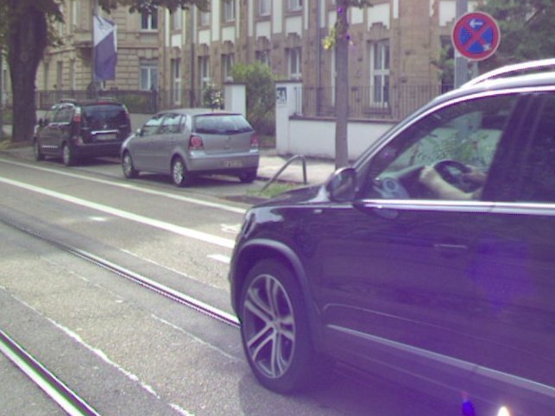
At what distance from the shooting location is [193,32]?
134ft

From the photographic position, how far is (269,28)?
115ft

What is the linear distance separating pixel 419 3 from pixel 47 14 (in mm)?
11738

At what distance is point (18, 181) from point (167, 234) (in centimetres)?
873

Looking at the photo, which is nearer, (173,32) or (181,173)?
(181,173)

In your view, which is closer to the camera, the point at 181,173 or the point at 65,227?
the point at 65,227

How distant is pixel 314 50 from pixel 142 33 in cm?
2424

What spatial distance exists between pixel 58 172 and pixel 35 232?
11.2 meters

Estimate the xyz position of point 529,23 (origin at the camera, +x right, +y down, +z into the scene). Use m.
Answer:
(6.32, -4.47, 20.82)

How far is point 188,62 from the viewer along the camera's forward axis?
41.5 meters

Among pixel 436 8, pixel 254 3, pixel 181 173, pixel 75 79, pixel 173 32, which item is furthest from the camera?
pixel 75 79

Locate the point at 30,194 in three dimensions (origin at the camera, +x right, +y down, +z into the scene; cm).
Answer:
(-415, -26, 1515)

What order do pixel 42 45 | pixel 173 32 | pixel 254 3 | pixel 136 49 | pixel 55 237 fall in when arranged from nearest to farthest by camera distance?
pixel 55 237, pixel 42 45, pixel 254 3, pixel 173 32, pixel 136 49

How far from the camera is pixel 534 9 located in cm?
2105

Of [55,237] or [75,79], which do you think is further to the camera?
[75,79]

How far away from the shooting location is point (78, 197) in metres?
14.8

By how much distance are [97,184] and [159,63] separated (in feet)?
120

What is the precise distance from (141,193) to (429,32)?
47.2 ft

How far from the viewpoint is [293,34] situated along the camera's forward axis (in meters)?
33.4

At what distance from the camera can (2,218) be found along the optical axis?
11746 mm

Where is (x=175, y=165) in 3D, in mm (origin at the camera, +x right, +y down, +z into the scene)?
(-1928, -818, 16772)

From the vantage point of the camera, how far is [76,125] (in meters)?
21.9

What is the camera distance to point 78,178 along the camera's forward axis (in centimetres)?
1963
